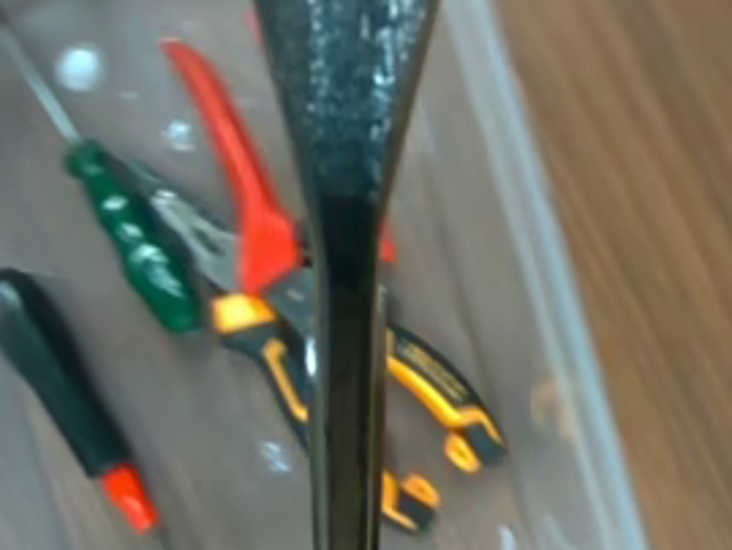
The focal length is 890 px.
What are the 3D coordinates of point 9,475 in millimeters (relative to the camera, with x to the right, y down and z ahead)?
(-126, 71, 307)

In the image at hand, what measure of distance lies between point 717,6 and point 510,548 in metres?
0.21

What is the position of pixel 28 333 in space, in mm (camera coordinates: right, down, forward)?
(-110, 19, 285)

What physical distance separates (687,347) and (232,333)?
0.16 metres

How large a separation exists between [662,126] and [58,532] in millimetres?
260

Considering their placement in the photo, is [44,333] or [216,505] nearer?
[44,333]

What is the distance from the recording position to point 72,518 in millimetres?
308

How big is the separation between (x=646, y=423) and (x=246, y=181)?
0.547 ft

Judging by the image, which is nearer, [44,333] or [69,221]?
[44,333]

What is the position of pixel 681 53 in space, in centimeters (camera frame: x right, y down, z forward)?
(11.4, -8.0, 32.3)

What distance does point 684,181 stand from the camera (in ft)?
1.06

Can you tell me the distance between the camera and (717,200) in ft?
1.06

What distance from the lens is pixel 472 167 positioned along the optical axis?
318 mm

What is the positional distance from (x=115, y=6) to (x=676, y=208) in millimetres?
213

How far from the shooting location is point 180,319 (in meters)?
0.29

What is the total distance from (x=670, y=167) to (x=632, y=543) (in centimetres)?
13.7

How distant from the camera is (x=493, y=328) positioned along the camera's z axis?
1.041 ft

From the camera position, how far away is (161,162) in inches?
12.25

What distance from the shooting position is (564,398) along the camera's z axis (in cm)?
31.8

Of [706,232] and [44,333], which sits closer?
[44,333]

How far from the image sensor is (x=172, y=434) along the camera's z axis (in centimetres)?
31.0
